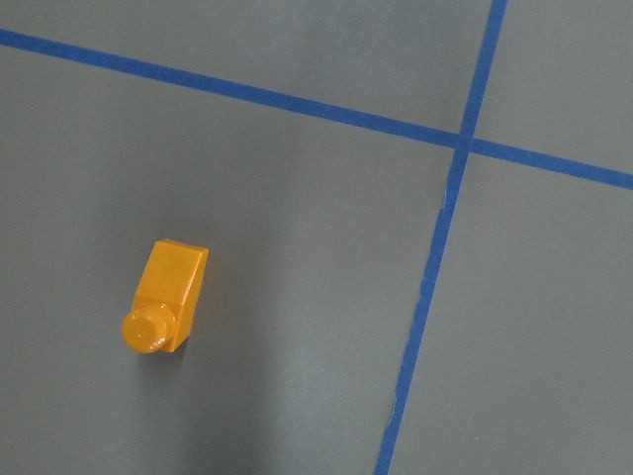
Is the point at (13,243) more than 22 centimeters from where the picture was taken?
yes
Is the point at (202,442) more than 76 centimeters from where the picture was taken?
no
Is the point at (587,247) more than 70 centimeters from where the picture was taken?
no
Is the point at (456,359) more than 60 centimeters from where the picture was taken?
no
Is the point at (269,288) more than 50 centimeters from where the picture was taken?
no
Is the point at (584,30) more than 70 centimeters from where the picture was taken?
no
